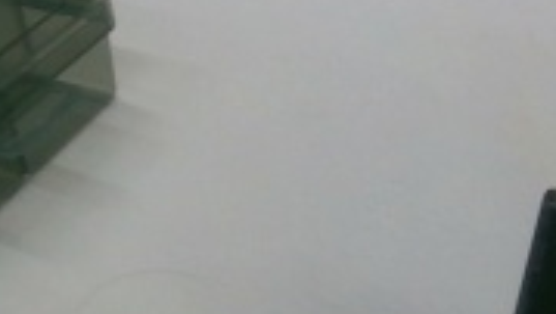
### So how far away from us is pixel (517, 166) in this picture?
Around 25.9cm.

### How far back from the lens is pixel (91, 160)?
Pixel (91, 160) sits about 26.1cm away.

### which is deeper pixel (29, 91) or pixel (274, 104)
My answer is pixel (274, 104).

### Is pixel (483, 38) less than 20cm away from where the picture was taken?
no

